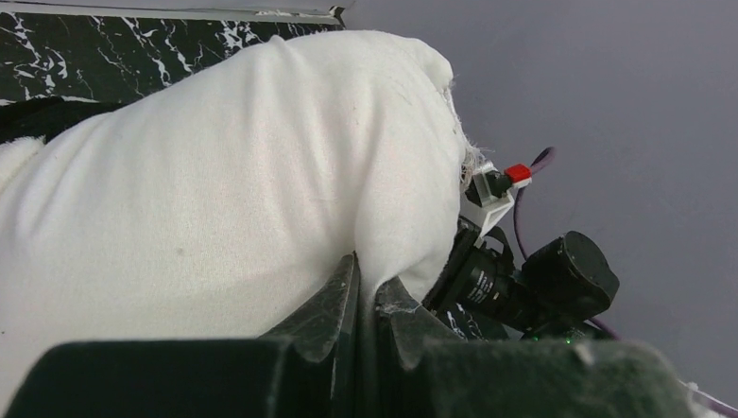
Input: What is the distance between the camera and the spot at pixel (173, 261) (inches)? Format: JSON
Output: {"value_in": 5.3}
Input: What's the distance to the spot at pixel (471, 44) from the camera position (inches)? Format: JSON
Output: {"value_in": 26.2}
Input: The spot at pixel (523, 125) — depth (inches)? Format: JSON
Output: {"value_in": 25.5}
